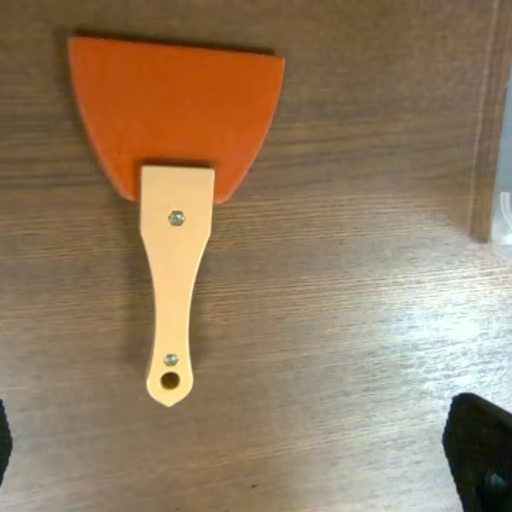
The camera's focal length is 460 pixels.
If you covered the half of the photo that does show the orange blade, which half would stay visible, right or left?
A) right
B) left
A) right
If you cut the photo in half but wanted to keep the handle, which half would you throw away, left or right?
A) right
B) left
A) right
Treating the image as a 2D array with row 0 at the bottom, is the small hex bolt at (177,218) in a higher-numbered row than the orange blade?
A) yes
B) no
B) no
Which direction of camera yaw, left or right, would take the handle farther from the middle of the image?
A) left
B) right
B) right
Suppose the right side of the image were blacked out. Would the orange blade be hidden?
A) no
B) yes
A) no
